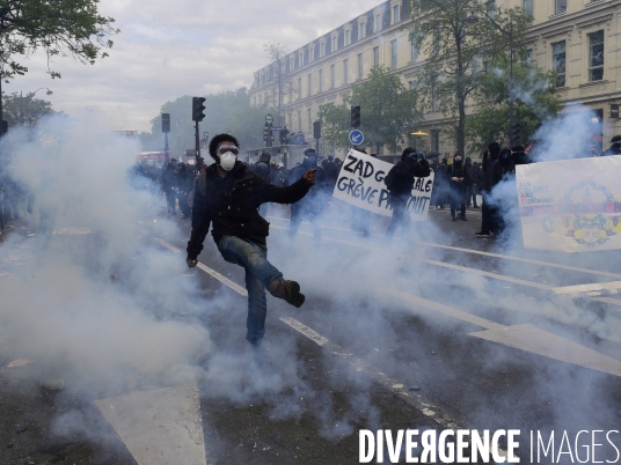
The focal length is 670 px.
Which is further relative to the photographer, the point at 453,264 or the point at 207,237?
the point at 207,237

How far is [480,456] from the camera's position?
3368 mm

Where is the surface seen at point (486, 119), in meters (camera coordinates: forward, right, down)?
(26.46, 6.90, -4.44)

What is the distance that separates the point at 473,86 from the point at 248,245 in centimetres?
2906

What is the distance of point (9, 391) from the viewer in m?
4.60

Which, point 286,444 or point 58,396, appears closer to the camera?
point 286,444

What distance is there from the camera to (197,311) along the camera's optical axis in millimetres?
6957

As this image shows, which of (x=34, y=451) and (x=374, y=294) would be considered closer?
(x=34, y=451)

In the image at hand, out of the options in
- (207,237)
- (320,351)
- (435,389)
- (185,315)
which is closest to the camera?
(435,389)

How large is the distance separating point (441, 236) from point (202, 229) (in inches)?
385

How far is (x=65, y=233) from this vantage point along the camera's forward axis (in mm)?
10333

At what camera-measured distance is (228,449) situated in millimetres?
3529

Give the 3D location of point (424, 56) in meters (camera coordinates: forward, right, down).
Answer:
(36.23, 6.14, -9.50)

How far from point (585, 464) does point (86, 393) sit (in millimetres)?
3027

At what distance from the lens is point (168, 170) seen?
74.4ft

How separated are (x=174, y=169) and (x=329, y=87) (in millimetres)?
34763

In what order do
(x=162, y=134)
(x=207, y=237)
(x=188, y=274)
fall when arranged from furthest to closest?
(x=162, y=134)
(x=207, y=237)
(x=188, y=274)

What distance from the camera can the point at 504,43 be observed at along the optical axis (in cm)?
3138

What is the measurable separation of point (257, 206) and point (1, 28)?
18332 mm

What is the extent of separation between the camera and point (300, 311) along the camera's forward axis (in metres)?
6.85

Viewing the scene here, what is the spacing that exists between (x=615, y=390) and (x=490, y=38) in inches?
1147

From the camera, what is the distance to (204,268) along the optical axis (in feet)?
32.7

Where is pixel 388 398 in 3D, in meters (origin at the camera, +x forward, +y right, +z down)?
(4.21, 0.49, 1.04)
